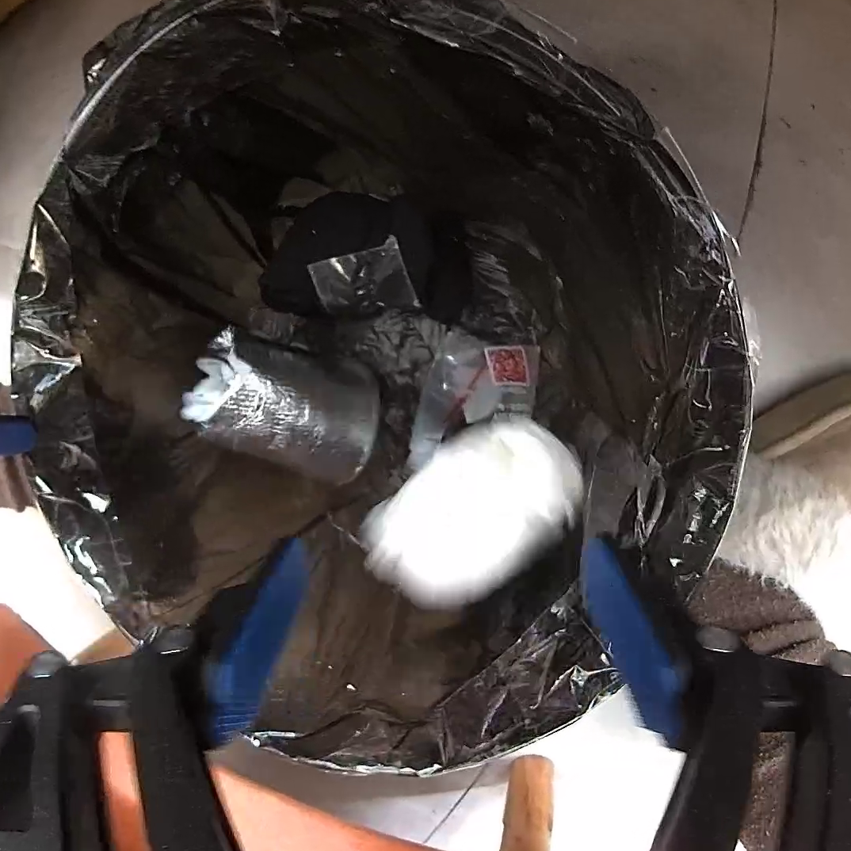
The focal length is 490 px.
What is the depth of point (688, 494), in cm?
9.7
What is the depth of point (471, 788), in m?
0.358
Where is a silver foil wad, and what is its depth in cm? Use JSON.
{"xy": [300, 411], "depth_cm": 21.3}
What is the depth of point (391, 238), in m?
0.206
